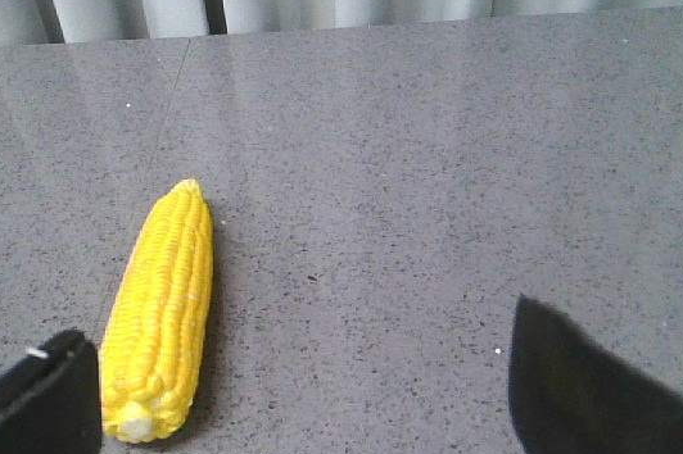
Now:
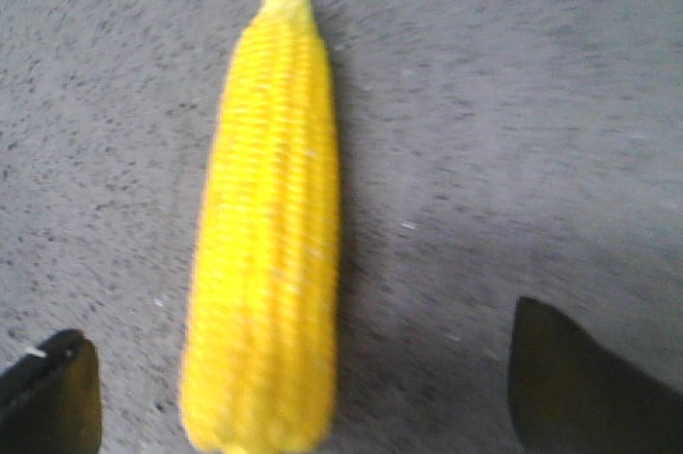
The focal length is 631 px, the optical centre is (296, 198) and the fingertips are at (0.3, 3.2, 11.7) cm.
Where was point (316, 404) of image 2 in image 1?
[183, 375]
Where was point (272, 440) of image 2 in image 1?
[151, 389]
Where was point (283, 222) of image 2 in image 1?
[170, 276]
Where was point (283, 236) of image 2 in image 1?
[169, 283]
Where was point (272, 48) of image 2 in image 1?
[174, 202]
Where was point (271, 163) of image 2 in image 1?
[166, 249]
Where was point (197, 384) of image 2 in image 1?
[103, 363]
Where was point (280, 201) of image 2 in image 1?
[170, 266]
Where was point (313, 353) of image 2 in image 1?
[183, 344]
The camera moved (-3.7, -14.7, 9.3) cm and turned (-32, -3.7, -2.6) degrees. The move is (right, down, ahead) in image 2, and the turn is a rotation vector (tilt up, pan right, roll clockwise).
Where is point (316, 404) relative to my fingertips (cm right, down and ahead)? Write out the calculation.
Match in image 1: (183, 375)
Lens distortion: small
Corrected for the turn = (183, 375) rotated by (32, 3.7, 2.6) degrees = (226, 9)
Disparity in y = 9 − 404 = -395 px
Pixels from centre = 9 − 198 = -189 px
Depth = (focal length × move down − pixels from centre × move ahead) ÷ disparity = (631 × (-14.7) − (-189) × 9.3) ÷ (-395) = (-9275.7 − (-1757.7)) ÷ (-395) = -7518 ÷ (-395) = 19.0 cm
Right of the camera = (x − centre x) × depth ÷ focal length = (316 − 296) × 19.0 ÷ 631 = 0.6 cm
Down from the camera = (y − centre y) × depth ÷ focal length = (404 − 198) × 19.0 ÷ 631 = 6.2 cm
From the fingertips = (right, down, depth) − fingertips = (0.6, 6.2, 19.0) − (0.3, 3.2, 11.7) = (0.3, 3.0, 7.3) cm
Between the fingers? no
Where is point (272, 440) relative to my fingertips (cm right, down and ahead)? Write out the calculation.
Match in image 1: (151, 389)
Lens distortion: small
Corrected for the turn = (151, 389) rotated by (32, 3.7, 2.6) degrees = (195, 21)
Disparity in y = 21 − 440 = -419 px
Pixels from centre = 21 − 198 = -177 px
Depth = (focal length × move down − pixels from centre × move ahead) ÷ disparity = (631 × (-14.7) − (-177) × 9.3) ÷ (-419) = (-9275.7 − (-1646.1)) ÷ (-419) = -7629.6 ÷ (-419) = 18.2 cm
Right of the camera = (x − centre x) × depth ÷ focal length = (272 − 296) × 18.2 ÷ 631 = -0.7 cm
Down from the camera = (y − centre y) × depth ÷ focal length = (440 − 198) × 18.2 ÷ 631 = 7.0 cm
From the fingertips = (right, down, depth) − fingertips = (-0.7, 7.0, 18.2) − (0.3, 3.2, 11.7) = (-1.0, 3.8, 6.5) cm
Between the fingers? no
